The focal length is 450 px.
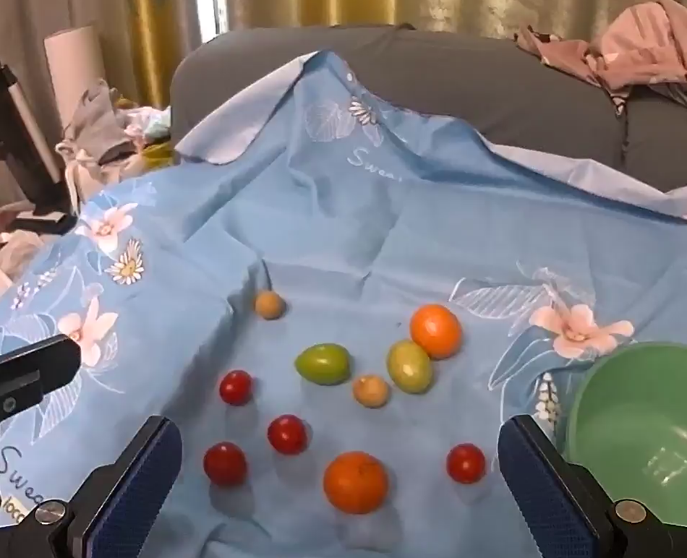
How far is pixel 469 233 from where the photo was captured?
52.2cm

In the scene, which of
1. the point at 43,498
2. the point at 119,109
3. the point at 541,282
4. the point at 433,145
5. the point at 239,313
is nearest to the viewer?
the point at 43,498

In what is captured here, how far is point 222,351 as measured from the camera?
37.1cm

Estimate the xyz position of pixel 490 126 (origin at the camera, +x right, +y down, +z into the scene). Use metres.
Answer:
(0.214, -0.224, 0.600)

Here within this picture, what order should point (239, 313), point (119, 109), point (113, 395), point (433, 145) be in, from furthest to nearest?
point (119, 109) → point (433, 145) → point (239, 313) → point (113, 395)

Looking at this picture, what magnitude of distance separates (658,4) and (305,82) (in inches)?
24.39

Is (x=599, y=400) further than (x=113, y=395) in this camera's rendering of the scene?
No

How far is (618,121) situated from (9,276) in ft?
3.354

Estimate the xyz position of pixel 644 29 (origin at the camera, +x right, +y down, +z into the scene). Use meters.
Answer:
(0.467, -0.396, 0.496)

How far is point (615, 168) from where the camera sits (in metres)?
0.577

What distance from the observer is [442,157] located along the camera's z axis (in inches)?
23.80

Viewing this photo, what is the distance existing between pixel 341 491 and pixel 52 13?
1.516 meters

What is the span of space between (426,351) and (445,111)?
0.399 meters

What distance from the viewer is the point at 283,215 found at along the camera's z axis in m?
0.551

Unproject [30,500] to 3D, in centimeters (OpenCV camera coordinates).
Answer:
(-24.3, 16.8, 24.9)

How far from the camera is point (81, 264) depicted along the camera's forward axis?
46.5 centimetres

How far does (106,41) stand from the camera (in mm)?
1065

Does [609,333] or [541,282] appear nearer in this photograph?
[609,333]

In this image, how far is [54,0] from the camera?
0.959 metres

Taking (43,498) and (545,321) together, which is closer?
(43,498)

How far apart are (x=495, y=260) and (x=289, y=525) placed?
349 mm

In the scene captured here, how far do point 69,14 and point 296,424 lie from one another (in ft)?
4.602

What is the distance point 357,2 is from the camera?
0.930 m
